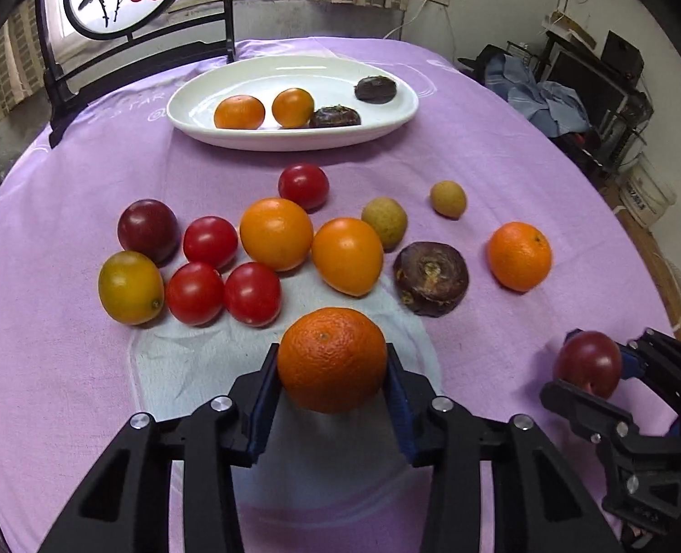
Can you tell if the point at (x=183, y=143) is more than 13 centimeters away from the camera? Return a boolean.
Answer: true
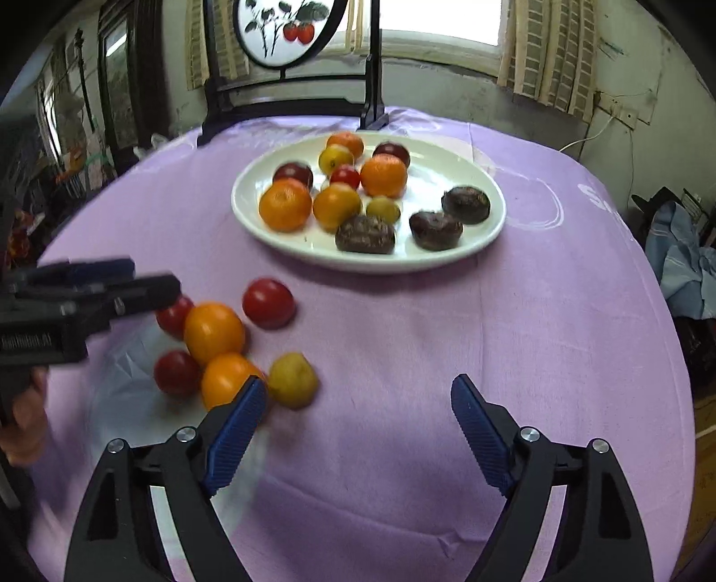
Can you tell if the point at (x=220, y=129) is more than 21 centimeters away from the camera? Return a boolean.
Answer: true
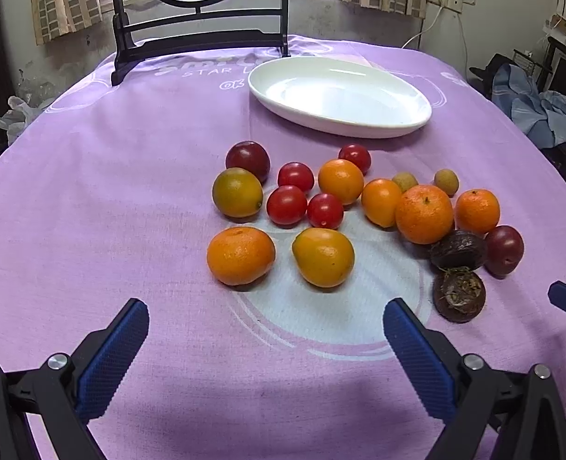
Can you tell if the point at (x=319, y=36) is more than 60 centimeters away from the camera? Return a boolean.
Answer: true
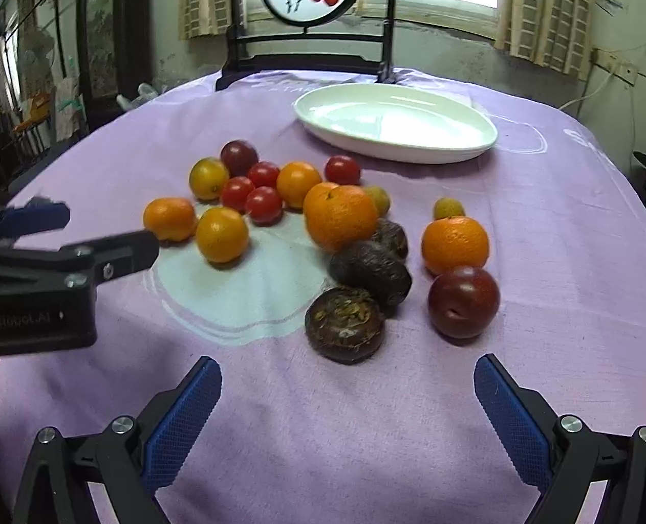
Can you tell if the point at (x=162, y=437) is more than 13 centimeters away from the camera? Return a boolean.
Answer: false
